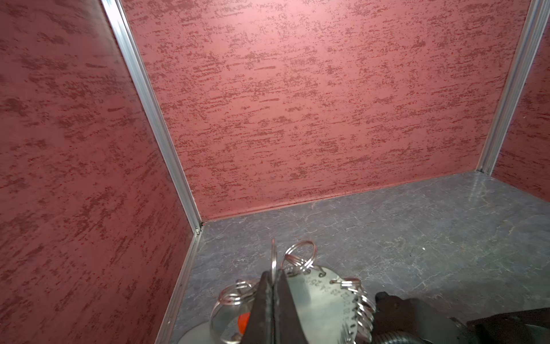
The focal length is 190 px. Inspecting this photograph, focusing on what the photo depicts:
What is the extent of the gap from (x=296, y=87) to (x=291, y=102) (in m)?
0.046

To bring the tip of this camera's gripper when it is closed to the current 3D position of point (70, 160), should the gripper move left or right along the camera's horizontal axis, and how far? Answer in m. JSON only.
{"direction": "left", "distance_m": 0.353}

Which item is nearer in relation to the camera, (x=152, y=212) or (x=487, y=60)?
(x=152, y=212)

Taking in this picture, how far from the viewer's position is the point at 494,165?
769 millimetres

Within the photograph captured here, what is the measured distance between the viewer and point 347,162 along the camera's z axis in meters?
0.742

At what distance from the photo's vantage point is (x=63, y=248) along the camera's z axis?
30.5cm

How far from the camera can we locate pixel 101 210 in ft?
1.262

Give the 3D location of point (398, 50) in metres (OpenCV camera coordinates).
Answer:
(0.385, -0.345, 0.593)

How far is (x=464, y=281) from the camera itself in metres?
0.438

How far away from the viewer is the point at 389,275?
47.5cm

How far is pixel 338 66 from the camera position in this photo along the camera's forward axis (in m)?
0.597

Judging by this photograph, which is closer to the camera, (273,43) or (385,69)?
(273,43)

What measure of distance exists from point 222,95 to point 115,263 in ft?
1.575

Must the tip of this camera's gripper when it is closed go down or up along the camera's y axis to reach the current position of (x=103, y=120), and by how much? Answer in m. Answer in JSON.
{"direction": "up", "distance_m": 0.154}

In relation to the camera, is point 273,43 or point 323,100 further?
point 323,100

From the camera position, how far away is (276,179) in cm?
74.8

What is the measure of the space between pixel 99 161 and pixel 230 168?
1.232 feet

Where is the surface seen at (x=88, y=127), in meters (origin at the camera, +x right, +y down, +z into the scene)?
(-0.366, -0.079, 0.384)

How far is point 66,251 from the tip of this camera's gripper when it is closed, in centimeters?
39.8

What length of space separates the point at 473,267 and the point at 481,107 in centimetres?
56.5

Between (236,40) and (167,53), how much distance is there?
0.198 m

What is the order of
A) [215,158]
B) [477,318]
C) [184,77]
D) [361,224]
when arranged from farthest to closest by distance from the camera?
[215,158], [361,224], [184,77], [477,318]

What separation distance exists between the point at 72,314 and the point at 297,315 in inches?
16.98

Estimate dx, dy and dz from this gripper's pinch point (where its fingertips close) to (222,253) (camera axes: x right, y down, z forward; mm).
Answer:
(-160, 193, 520)

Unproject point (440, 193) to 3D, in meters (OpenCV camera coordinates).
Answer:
(0.604, 0.076, 0.697)

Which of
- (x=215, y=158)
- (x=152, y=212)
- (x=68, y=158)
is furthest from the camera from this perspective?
(x=215, y=158)

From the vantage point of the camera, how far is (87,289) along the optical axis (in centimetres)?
33.1
